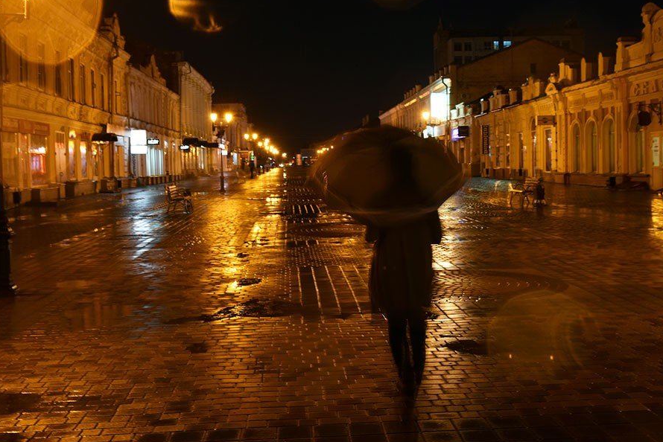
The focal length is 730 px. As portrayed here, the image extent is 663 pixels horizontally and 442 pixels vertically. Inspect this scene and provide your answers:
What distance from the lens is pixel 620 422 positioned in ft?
15.9

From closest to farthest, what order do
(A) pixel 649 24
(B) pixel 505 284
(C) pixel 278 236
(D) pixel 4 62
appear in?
(B) pixel 505 284
(C) pixel 278 236
(D) pixel 4 62
(A) pixel 649 24

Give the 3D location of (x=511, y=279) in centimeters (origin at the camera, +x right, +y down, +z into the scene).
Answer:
(260, 84, 1063)

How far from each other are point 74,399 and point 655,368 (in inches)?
180

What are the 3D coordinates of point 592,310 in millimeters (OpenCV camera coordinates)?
(2945, 1011, 8327)

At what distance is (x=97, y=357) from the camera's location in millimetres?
6658

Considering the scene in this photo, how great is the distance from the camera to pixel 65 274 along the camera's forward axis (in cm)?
1176

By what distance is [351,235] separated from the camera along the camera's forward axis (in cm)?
1744

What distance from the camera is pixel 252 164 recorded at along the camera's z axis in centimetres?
6677

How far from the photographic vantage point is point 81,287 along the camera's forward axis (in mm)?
10455

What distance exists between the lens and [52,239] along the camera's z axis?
17072mm

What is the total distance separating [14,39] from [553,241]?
23.0 meters

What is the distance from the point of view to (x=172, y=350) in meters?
6.86

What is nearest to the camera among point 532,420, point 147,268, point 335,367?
point 532,420

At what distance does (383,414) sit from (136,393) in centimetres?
192

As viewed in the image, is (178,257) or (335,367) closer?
(335,367)

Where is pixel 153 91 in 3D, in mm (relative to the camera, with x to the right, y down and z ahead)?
(-14483, -10598, 59428)

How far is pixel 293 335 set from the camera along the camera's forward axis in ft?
24.3

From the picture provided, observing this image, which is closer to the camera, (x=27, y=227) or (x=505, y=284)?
(x=505, y=284)

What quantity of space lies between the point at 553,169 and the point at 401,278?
140ft

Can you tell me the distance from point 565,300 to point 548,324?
137 centimetres

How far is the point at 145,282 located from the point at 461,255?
577cm

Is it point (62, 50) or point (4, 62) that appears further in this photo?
point (62, 50)
